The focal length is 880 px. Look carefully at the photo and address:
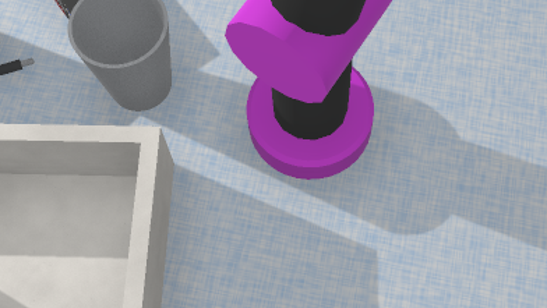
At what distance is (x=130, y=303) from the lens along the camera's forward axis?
1.972 ft

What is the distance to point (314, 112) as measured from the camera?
635 mm

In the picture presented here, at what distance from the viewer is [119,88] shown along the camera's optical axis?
683 mm

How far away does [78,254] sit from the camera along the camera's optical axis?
690 millimetres

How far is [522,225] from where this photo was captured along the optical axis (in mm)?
689

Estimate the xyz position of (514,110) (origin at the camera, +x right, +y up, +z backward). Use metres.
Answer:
(0.199, 0.036, -0.725)

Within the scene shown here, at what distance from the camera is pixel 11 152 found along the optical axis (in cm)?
67.3

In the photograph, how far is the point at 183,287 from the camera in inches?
26.78

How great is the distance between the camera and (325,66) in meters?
0.53

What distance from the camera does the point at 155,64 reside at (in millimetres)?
665
